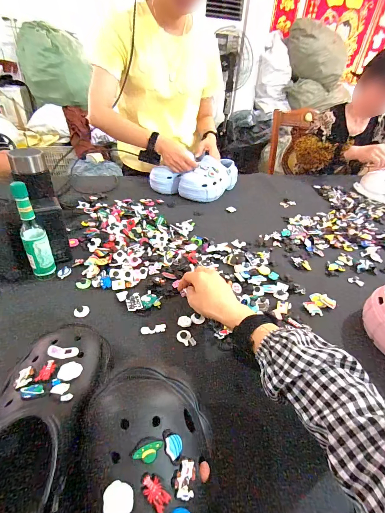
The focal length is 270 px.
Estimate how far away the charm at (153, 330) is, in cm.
44.8
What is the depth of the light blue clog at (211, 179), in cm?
88.3
